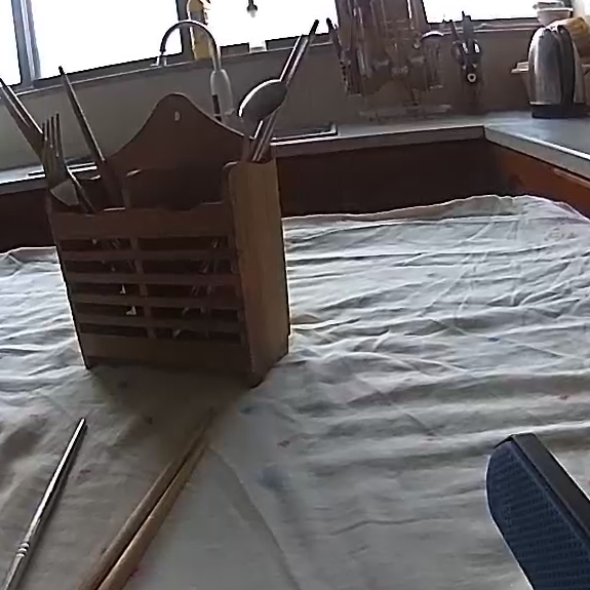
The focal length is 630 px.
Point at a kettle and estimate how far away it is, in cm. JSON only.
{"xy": [552, 54], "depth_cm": 130.9}
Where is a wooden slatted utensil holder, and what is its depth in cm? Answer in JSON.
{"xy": [175, 276], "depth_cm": 40.0}
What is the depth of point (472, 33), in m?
1.617
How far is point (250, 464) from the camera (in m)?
0.304
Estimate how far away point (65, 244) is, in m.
0.436
